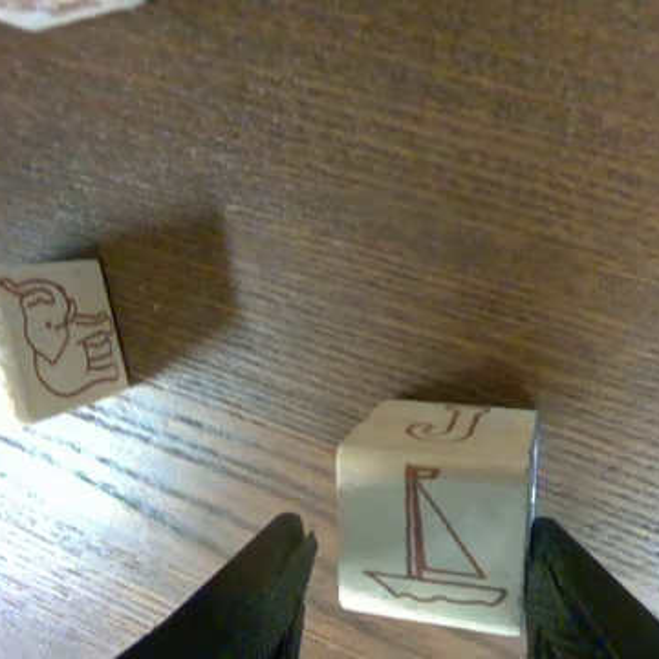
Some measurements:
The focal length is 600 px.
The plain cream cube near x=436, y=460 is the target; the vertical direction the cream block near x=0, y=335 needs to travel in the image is down.
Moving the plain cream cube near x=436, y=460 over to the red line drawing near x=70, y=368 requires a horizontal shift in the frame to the left.
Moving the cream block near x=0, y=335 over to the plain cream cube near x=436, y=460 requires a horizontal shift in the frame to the right.
